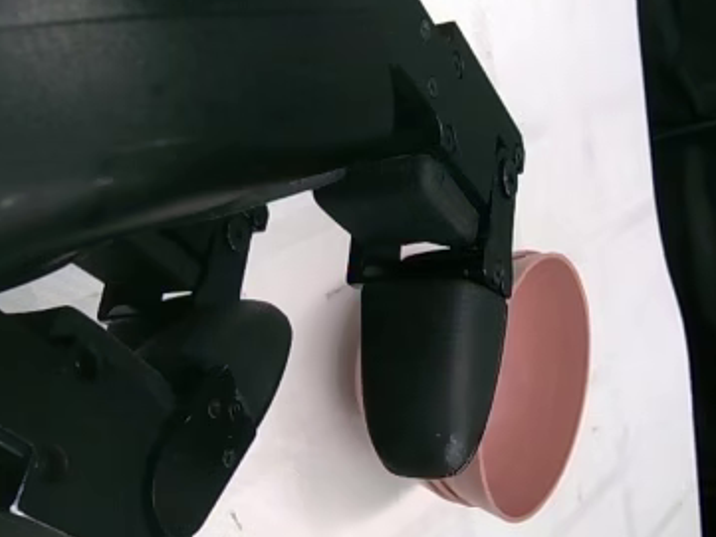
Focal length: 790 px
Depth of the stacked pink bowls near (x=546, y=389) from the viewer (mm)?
396 mm

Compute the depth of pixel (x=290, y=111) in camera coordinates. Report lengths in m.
0.085 m

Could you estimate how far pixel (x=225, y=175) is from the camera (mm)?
79 mm

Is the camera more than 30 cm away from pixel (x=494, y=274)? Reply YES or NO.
NO

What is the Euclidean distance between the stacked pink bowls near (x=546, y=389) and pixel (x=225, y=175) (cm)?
34.3 cm

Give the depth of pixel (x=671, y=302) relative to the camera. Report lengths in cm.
62.1 cm

